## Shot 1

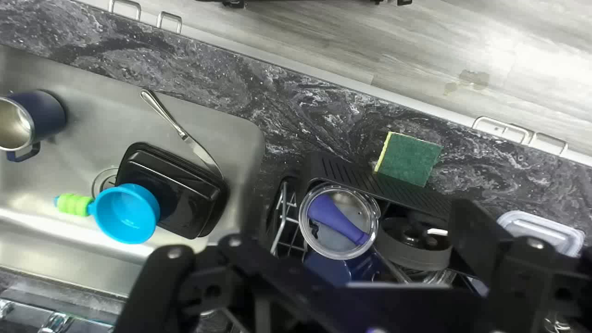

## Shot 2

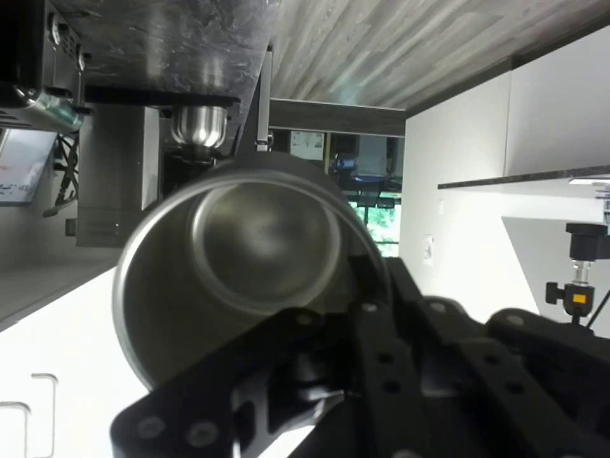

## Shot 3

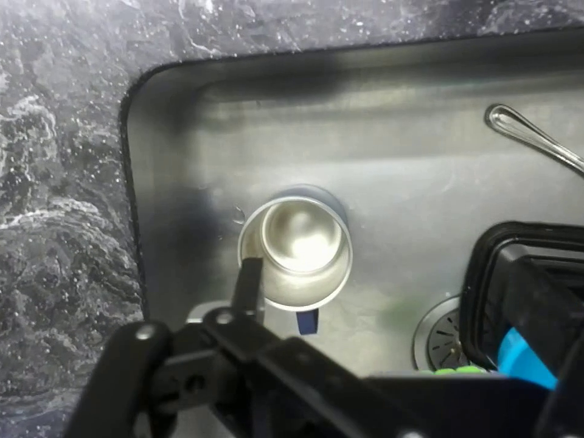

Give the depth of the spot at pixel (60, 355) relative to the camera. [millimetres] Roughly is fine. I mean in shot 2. 599
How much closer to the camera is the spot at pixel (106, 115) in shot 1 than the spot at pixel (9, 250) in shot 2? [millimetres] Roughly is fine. 538
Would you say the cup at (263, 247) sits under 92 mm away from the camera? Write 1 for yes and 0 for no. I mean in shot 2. 0
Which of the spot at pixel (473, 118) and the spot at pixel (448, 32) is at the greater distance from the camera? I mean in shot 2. spot at pixel (473, 118)
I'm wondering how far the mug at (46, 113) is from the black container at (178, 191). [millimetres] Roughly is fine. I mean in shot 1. 262
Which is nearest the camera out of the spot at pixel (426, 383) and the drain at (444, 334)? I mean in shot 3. spot at pixel (426, 383)
